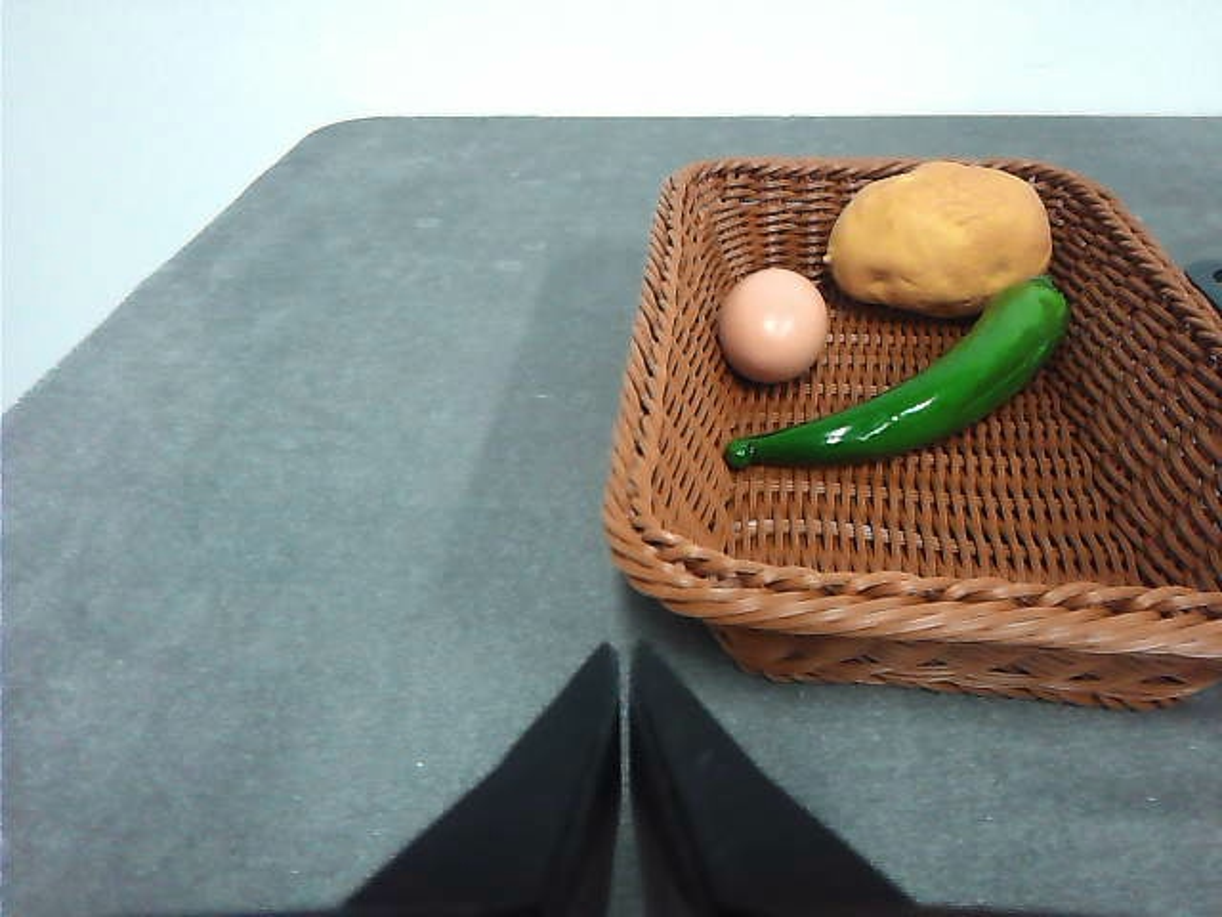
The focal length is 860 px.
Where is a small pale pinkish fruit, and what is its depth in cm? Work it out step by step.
Pixel: (774, 323)
Endpoints: (773, 268), (773, 383)
Size in pixels = 383 - 268 = 115 px
Real size ≈ 4.7 cm
Depth = focal length × real size / size in pixels = 860 × 4.7 / 115 = 35.1 cm
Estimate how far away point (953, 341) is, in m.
0.381
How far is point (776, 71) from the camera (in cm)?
66.5
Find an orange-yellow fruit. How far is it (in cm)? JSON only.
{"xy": [938, 235], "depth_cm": 35.3}
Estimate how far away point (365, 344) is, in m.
0.404
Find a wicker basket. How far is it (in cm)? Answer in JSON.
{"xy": [898, 593], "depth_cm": 19.9}
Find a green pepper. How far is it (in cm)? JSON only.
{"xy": [919, 400], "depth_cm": 30.5}
